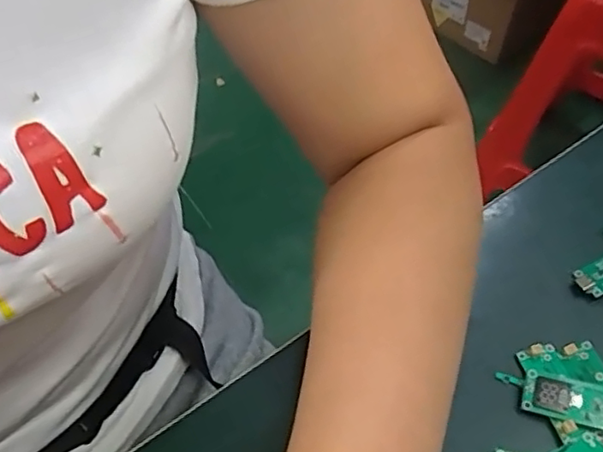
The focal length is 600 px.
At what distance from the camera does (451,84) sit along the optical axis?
0.281m

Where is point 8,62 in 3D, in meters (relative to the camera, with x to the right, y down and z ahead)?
(-0.077, -0.043, 0.163)

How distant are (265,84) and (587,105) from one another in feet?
4.730

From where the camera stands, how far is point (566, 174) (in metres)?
0.355

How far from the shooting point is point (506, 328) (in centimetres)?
28.8

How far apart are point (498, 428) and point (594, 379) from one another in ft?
0.164

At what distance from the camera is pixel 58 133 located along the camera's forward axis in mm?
172

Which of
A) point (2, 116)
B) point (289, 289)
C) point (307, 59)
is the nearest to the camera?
point (2, 116)

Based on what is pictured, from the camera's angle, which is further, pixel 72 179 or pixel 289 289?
pixel 289 289

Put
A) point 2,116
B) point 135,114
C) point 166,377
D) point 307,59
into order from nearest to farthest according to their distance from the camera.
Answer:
1. point 2,116
2. point 135,114
3. point 307,59
4. point 166,377

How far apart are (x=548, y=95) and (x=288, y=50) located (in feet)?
3.016

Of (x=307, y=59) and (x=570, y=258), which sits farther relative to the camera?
(x=570, y=258)

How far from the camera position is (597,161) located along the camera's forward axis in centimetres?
36.6

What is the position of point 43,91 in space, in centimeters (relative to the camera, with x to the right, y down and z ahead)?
(-7.0, -3.7, 16.9)

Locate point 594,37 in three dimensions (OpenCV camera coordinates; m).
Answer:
(0.452, -0.289, 0.939)

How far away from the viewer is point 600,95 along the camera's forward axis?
1.442m

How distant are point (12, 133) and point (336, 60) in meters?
0.120

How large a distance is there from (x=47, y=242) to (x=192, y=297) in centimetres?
23.7

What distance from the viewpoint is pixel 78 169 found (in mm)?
177

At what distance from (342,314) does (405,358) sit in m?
0.033

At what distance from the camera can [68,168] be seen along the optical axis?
17.4 cm

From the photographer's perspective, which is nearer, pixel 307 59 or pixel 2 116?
pixel 2 116

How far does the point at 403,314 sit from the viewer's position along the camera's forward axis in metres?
0.221
